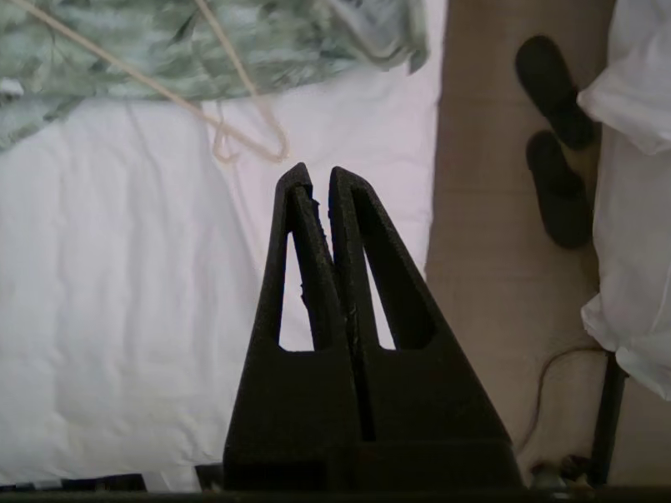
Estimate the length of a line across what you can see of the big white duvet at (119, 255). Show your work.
True size ≈ 36.1 cm
Edges: (67, 121), (201, 462)
Size in pixels = √((201 - 67)² + (462 - 121)²) = 366 px
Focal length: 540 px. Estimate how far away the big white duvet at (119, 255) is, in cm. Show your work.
Distance = focal length · true size / size in pixels = 540 · 36.1 / 366 = 53.3 cm
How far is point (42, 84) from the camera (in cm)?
47.3
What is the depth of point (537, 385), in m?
1.234
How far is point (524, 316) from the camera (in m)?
1.222
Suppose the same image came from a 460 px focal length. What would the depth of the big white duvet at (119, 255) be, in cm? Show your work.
Distance = focal length · true size / size in pixels = 460 · 36.1 / 366 = 45.4 cm
